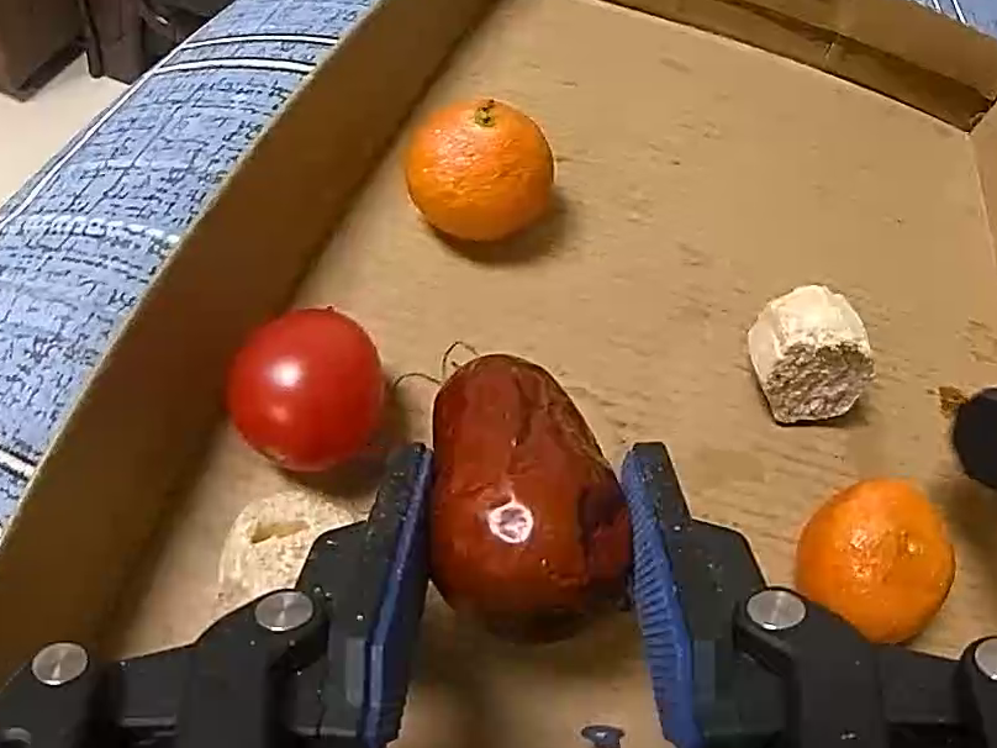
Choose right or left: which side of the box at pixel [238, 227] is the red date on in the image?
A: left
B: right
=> B
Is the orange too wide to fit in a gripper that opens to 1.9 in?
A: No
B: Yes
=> A
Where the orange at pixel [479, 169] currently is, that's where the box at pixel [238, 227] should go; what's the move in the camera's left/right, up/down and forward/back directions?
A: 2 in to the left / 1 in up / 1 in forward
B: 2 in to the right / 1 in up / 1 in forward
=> B
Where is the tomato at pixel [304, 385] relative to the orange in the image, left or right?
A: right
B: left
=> B
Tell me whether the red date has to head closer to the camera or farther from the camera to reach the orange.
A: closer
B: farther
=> B
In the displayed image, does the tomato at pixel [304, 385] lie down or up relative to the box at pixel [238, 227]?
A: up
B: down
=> B
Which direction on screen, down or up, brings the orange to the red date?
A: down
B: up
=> A
